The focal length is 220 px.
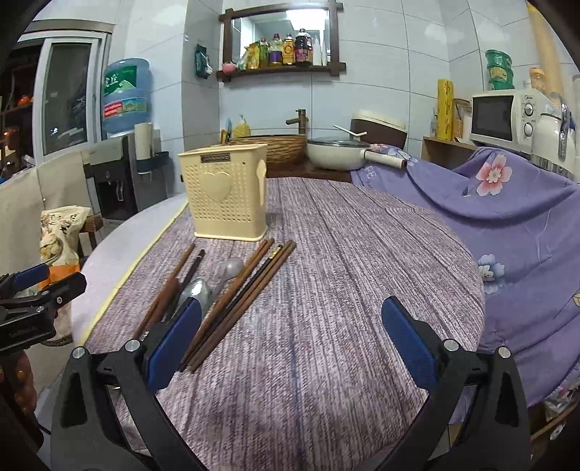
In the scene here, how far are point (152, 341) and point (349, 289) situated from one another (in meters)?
0.23

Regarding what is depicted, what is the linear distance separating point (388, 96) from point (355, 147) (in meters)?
0.60

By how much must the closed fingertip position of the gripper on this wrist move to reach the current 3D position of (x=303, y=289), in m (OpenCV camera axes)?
(0.015, 0.031, 0.136)

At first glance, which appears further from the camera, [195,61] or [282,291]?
[195,61]

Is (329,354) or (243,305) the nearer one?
(329,354)

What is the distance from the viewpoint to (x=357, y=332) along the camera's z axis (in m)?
0.20

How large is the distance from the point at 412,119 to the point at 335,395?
1426mm

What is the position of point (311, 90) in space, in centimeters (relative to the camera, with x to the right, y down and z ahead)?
(12.5, -84.1, 110.8)

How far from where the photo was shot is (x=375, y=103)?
107.8cm

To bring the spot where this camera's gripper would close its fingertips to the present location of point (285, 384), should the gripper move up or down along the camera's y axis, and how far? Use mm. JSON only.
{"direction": "down", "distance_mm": 87}

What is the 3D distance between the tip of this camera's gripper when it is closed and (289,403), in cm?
9.6

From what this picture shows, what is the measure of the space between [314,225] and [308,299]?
199 mm

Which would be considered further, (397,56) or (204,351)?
(397,56)

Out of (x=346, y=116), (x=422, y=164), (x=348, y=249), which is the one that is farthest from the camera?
(x=346, y=116)

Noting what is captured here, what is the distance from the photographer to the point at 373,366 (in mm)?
162

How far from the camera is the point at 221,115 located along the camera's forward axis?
1251 mm

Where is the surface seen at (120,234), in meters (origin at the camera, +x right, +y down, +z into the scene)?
(-0.386, 0.003, 0.403)

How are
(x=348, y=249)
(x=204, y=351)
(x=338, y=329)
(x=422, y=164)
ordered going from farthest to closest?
1. (x=422, y=164)
2. (x=348, y=249)
3. (x=338, y=329)
4. (x=204, y=351)

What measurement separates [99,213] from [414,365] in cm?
139.8

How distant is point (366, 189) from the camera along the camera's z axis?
0.65 metres

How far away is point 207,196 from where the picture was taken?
1.152 feet

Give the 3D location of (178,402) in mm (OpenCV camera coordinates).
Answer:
(-92, 139, 127)

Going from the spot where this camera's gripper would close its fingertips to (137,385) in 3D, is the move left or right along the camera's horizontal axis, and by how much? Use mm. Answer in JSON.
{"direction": "left", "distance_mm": 47}

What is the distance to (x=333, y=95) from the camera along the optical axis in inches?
43.43

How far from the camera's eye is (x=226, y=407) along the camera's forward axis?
0.13 meters

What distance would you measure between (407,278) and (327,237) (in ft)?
0.52

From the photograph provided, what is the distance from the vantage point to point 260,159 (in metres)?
0.33
